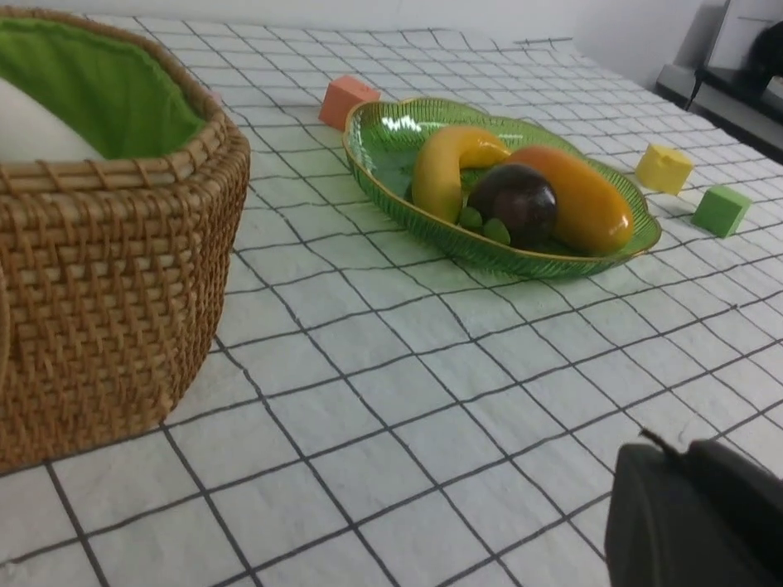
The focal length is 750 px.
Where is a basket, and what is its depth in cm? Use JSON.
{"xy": [36, 270], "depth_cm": 23.9}
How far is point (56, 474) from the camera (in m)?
0.29
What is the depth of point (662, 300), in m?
0.55
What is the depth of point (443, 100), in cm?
65.7
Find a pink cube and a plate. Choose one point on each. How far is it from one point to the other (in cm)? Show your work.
Pink cube: pixel (346, 92), depth ≈ 62.5 cm
Plate: pixel (390, 127), depth ≈ 61.6 cm
Gap across the image ≈ 4.8 cm
Depth gap = 62.5 - 61.6 = 0.9 cm
Straight-line distance = √(gap across the image² + depth gap²) = √(4.8² + 0.9²) = 4.9 cm
